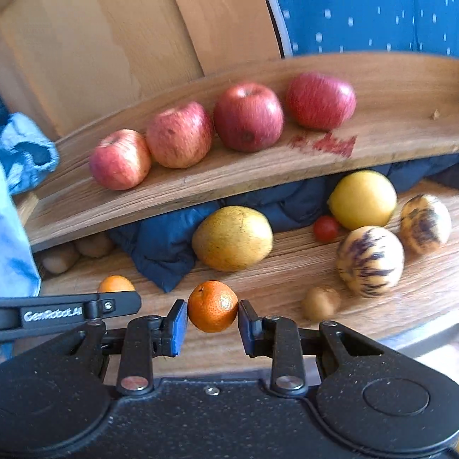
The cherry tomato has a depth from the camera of 218 mm.
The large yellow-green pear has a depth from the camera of 209 mm.
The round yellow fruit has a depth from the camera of 193 mm.
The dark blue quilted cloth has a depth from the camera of 240 mm.
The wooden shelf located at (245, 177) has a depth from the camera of 216 mm.
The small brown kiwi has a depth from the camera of 168 mm.
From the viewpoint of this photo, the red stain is 216 mm away.
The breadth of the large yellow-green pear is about 68 mm.
